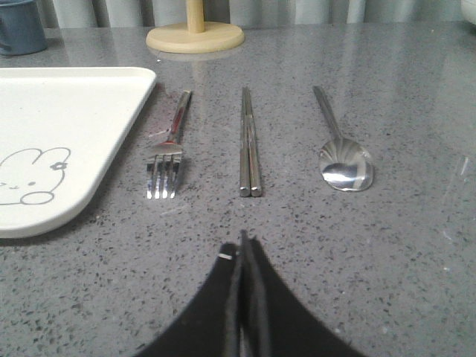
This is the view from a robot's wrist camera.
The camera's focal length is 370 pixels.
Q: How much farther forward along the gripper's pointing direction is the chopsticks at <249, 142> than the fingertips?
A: Approximately 183 mm
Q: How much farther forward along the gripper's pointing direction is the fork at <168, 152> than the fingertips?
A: Approximately 147 mm
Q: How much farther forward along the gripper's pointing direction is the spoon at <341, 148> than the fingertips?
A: Approximately 172 mm
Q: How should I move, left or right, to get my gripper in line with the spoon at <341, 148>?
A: Right
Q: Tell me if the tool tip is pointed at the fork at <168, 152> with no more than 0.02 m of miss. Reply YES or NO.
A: NO
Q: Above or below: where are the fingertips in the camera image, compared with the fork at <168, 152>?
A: Below
